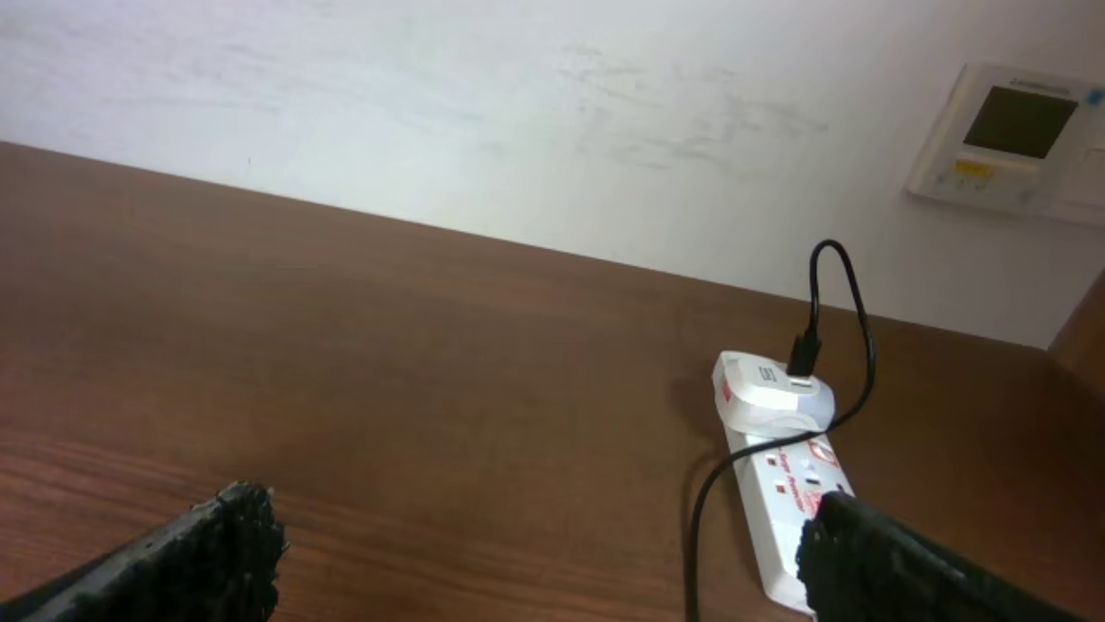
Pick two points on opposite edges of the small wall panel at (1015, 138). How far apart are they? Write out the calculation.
Physical span ≈ 13.2 cm
Endpoints: (1003, 213), (1027, 70)
Apparent span = √((1027 - 1003)² + (213 - 70)²) = 145 px
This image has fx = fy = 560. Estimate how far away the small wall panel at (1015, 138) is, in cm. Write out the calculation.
Distance from the camera = focal length × physical span / apparent span = 560 × 13.2 / 145 = 51.0 cm
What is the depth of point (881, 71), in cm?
51.3
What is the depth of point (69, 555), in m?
0.243
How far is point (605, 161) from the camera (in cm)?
57.5
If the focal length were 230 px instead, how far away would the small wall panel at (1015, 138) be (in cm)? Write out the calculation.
Distance from the camera = focal length × physical span / apparent span = 230 × 13.2 / 145 = 20.9 cm
